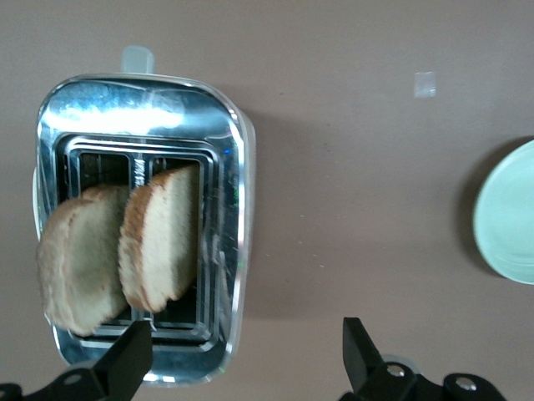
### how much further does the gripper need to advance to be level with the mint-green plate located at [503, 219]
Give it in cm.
about 26.3 centimeters

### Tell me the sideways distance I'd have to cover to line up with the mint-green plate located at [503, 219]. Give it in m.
right 0.319 meters

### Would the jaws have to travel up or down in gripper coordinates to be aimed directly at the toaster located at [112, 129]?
up

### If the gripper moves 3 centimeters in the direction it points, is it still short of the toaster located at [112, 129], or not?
yes

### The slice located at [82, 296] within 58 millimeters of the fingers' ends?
no

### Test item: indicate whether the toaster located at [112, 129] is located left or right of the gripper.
left

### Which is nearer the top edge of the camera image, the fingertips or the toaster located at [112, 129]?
the toaster located at [112, 129]

